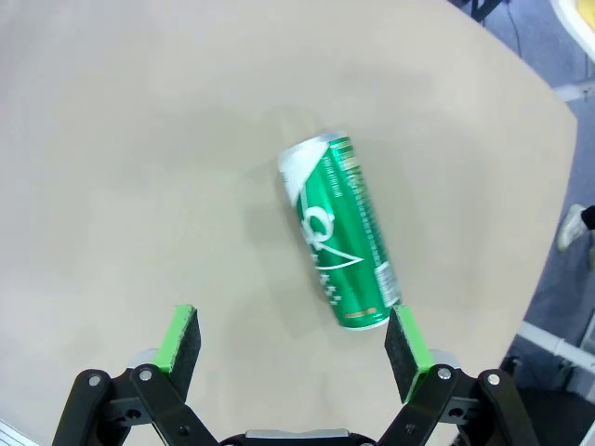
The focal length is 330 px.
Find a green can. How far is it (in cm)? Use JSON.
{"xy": [321, 172], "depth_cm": 20.3}
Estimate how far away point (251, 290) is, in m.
0.26
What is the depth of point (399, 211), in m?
0.27
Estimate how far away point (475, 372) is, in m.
0.31
